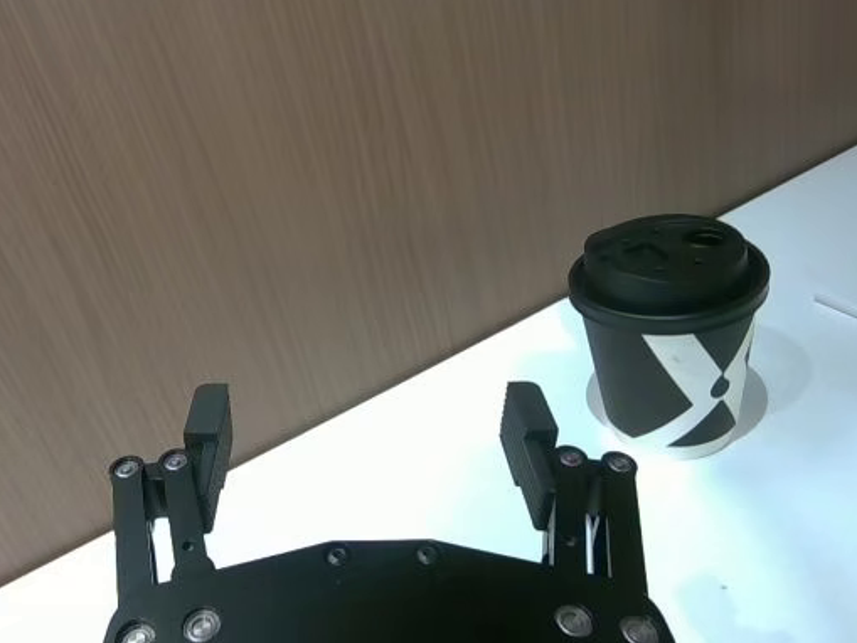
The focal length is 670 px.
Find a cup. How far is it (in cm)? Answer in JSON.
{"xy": [669, 290], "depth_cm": 28.9}
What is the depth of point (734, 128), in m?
0.534
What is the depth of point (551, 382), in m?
0.418
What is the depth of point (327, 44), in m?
0.371
